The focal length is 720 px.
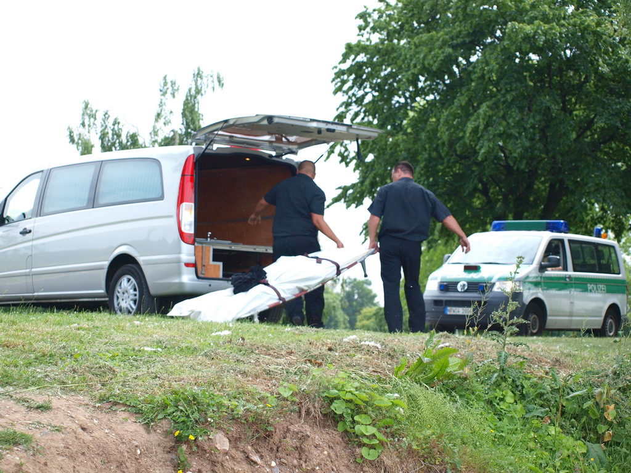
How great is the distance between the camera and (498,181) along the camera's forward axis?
2095 centimetres

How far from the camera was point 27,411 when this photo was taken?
319cm

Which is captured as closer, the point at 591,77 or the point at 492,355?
the point at 492,355

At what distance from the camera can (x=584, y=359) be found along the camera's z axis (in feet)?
18.7

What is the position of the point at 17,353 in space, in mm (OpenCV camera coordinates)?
(-1710, 674, 4137)

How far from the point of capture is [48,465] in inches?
113

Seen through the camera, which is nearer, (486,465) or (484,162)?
(486,465)

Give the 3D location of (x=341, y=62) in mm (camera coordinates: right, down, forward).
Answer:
(806, -5490, 22734)

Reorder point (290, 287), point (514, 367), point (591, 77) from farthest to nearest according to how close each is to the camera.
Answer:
point (591, 77)
point (290, 287)
point (514, 367)

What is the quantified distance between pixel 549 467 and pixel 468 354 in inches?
41.0

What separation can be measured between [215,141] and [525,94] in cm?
1159

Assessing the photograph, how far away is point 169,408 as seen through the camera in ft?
11.1

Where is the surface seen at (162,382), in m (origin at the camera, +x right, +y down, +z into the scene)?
(-0.78, 0.75, 3.69)

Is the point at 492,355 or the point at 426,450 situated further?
the point at 492,355

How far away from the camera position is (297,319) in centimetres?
845

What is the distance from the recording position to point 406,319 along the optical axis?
34.4m

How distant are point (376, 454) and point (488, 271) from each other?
7992mm

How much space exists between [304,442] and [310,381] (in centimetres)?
43

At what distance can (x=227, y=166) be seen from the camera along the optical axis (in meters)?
9.81

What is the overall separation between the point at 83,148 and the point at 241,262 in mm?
22210

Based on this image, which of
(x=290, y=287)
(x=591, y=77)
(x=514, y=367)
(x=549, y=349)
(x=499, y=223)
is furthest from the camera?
(x=591, y=77)

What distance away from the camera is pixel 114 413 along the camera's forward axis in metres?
3.35

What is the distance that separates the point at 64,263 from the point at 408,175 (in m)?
4.41
